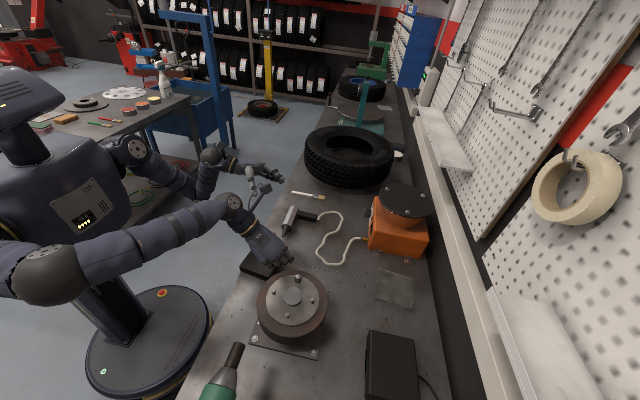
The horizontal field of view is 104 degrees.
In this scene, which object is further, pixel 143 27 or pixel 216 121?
pixel 143 27

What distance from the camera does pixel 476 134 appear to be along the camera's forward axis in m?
0.745

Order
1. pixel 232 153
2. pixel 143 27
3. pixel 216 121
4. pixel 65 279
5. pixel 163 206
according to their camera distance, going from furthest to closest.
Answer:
pixel 143 27 → pixel 232 153 → pixel 216 121 → pixel 163 206 → pixel 65 279

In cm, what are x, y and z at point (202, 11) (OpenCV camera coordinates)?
(-195.6, -313.7, 414.0)

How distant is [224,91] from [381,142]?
6.859ft

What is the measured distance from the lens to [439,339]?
759 mm

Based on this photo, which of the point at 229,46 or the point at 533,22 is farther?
the point at 229,46

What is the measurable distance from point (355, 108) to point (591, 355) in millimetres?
2036

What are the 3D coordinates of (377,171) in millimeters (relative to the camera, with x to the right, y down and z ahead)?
(280, -139, 1210)

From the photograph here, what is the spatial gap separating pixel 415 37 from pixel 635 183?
157.3 cm

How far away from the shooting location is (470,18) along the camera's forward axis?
3.169 ft

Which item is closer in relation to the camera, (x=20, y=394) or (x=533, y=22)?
(x=533, y=22)

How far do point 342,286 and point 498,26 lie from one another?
0.940 m

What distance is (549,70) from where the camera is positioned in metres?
0.466

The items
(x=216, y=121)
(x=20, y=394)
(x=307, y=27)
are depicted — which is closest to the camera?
(x=20, y=394)

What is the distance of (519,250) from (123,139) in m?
1.097

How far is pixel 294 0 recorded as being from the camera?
439.0cm

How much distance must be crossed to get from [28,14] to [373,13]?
6826 mm

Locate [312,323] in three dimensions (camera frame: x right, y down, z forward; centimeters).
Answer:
(-2.0, 32.4, 65.3)

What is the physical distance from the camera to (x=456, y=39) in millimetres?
1081

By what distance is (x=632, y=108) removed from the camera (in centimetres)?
33.3

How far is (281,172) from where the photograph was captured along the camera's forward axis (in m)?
2.913

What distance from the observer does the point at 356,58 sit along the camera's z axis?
4764 millimetres
